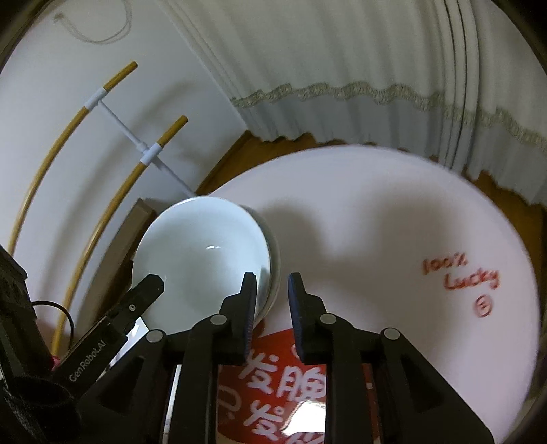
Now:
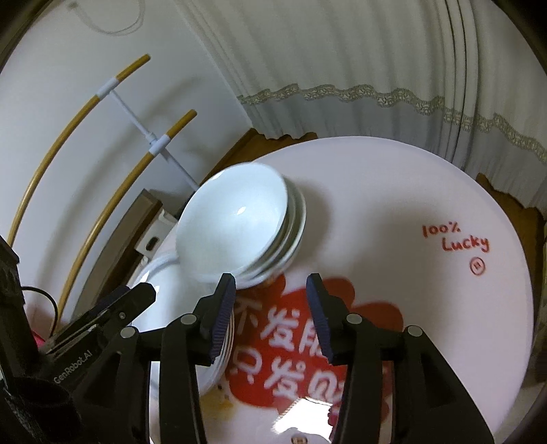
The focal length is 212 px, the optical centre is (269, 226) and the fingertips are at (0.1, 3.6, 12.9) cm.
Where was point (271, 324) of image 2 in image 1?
[249, 367]
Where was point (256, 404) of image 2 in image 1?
[236, 439]
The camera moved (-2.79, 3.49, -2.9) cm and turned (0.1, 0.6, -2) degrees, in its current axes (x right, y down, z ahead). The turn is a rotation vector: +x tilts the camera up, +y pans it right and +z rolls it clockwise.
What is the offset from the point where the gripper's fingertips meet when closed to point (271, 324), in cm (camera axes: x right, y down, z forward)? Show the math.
Match in image 1: (249, 367)
Lens distortion: too large to triangulate
Estimated depth ≈ 19.9 cm
Right of the camera ≈ 0.2 cm
Down from the camera ≈ 10.0 cm
From the fingertips = (right, down, depth) - fingertips = (0.2, 10.0, 19.9) - (0.1, 3.6, 12.9) = (0.1, 6.4, 7.0) cm
Between the fingers? no
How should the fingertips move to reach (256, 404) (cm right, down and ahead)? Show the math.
Match in image 1: (236, 439)
Lens distortion: too large to triangulate
Estimated depth ≈ 15.5 cm
Right of the camera ≈ -1.2 cm
Down from the camera ≈ 17.7 cm
From the fingertips = (right, down, depth) - fingertips = (-1.2, 17.7, 15.5) - (0.1, 3.6, 12.9) = (-1.3, 14.1, 2.6) cm
Between the fingers? no
